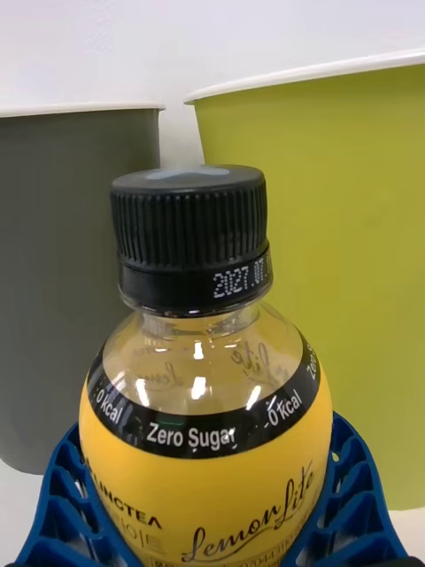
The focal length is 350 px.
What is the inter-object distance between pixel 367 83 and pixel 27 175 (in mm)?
130

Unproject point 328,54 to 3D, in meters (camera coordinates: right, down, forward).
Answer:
(0.085, -0.167, 0.249)

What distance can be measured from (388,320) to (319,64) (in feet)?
0.69

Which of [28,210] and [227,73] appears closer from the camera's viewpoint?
[28,210]

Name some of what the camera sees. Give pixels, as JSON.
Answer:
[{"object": "yellow bottle", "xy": [204, 442]}]

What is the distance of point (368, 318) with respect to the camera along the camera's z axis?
139 millimetres

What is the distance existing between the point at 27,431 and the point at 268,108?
23.4 cm

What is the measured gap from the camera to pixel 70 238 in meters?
0.17

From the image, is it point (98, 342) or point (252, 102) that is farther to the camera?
point (98, 342)

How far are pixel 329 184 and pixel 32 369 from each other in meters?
0.18

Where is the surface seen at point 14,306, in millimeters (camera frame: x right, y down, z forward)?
(-98, 11, 173)

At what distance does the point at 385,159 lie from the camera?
105mm

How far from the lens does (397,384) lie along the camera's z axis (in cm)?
15.3

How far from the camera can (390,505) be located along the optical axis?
20.3 cm

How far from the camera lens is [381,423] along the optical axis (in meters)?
0.17

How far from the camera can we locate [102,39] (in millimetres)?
259

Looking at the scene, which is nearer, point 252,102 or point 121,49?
point 252,102

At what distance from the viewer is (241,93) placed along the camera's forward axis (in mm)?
121
